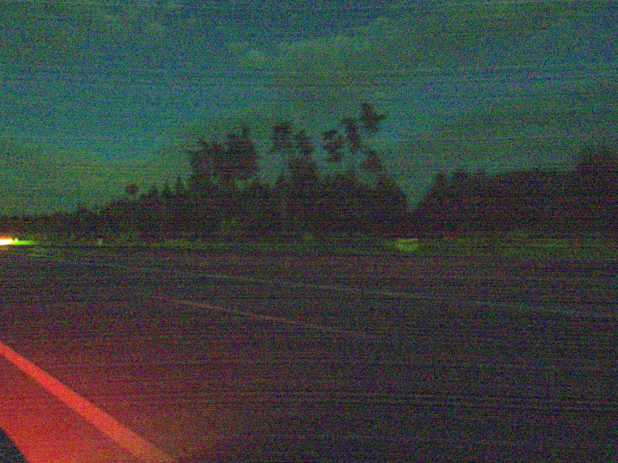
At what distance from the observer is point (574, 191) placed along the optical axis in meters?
47.0

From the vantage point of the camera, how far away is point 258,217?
7699 centimetres

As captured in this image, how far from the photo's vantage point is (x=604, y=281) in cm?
792

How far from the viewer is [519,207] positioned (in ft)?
153

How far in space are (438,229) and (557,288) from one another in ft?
166

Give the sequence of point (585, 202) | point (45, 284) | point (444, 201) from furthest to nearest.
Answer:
point (444, 201)
point (585, 202)
point (45, 284)

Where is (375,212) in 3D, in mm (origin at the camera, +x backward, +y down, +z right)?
(-71343, -3505, 12104)

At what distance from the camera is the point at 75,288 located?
11.1m

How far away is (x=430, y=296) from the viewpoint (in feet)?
28.7

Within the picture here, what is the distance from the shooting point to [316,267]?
12349 mm

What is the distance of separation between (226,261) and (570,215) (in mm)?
41110

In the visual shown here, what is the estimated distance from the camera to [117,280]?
1288 centimetres

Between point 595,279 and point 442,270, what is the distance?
3029mm

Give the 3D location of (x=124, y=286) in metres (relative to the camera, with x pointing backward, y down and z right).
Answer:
(-11.28, 1.61, -5.52)

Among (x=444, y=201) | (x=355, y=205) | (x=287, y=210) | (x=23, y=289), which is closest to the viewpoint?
(x=23, y=289)

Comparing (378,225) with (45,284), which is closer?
(45,284)

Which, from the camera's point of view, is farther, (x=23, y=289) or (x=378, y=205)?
(x=378, y=205)

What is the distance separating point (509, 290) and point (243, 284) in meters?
6.88

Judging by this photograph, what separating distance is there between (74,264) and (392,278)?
1869 centimetres

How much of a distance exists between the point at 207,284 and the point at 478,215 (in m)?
47.5

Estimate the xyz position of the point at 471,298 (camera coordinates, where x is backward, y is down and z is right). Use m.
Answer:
(-8.55, 1.42, 3.50)

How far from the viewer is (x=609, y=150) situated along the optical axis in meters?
60.6

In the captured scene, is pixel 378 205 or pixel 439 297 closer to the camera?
pixel 439 297
